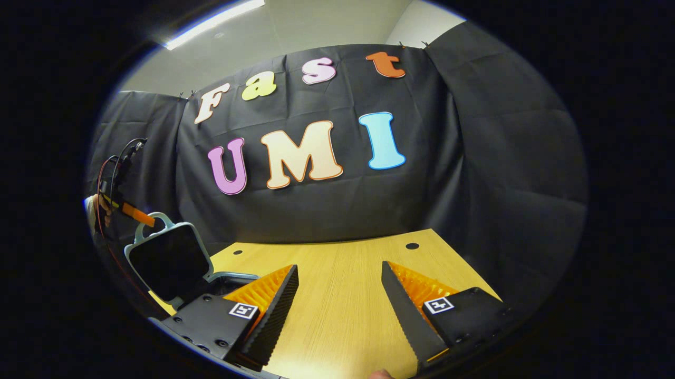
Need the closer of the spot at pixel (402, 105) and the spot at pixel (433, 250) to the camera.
the spot at pixel (433, 250)
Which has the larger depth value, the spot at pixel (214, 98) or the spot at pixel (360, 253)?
the spot at pixel (214, 98)
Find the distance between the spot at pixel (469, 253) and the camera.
about 27 inches
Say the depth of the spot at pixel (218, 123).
about 28 inches
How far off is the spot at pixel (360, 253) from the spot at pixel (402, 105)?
about 32 inches
